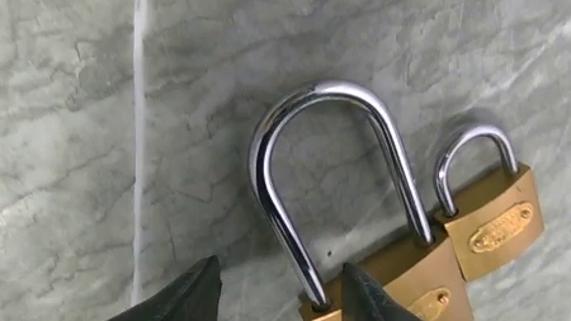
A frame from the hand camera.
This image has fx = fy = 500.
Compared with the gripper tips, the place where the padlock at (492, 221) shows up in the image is higher.
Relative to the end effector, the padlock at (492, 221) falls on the right.
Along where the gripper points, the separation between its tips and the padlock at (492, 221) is 2.7 centimeters.
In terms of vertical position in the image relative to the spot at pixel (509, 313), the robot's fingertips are further up.
